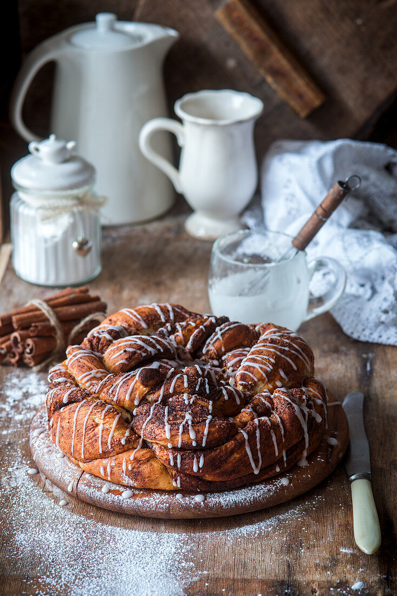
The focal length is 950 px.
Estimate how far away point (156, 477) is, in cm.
71.5
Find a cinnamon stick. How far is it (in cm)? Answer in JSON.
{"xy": [59, 313], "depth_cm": 90.9}
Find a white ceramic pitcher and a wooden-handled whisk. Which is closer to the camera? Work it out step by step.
White ceramic pitcher: pixel (107, 107), depth ≈ 108.9 cm
Wooden-handled whisk: pixel (309, 227), depth ≈ 87.4 cm
Comparison: 87.4 < 108.9
Closer: wooden-handled whisk
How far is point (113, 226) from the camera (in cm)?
115.1
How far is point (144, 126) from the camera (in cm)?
108.6
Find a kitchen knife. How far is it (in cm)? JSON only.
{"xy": [361, 477], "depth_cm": 74.6}
